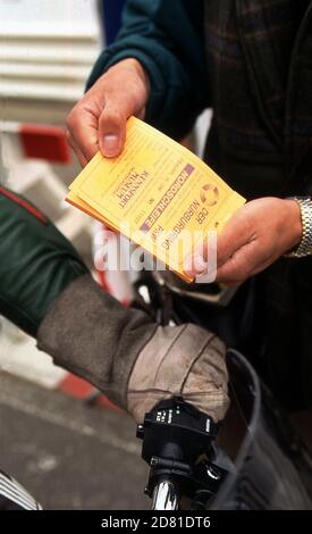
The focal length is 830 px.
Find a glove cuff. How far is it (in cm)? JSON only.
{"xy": [95, 336], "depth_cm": 91.0}
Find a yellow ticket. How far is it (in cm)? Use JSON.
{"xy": [157, 194], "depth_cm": 85.6}
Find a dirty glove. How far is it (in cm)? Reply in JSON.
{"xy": [133, 353], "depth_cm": 88.6}
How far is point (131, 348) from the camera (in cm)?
89.2
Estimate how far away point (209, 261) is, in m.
0.845
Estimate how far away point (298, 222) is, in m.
0.892
